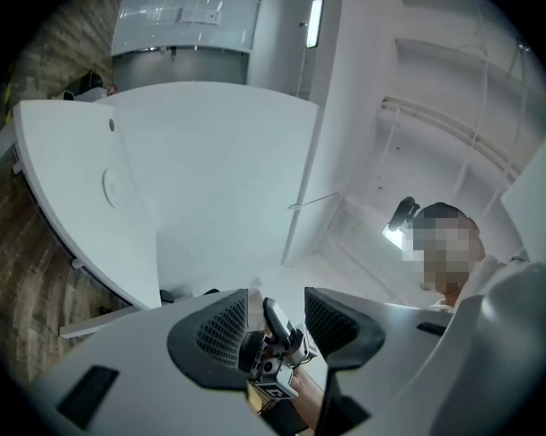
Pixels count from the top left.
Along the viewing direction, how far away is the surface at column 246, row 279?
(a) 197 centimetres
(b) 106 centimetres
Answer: (a) 197 centimetres
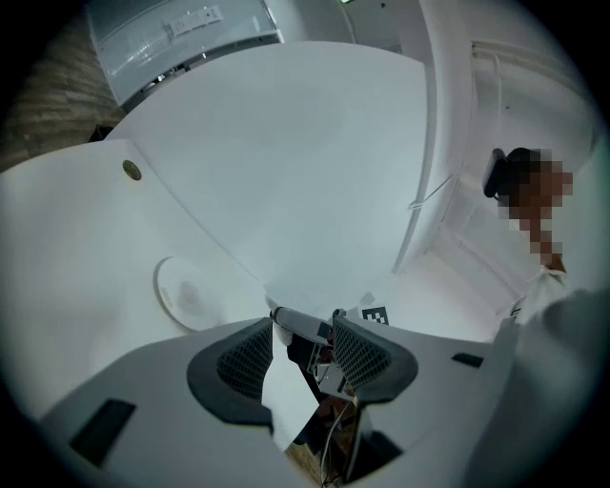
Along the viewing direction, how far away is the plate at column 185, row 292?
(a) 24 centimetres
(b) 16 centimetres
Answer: (a) 24 centimetres
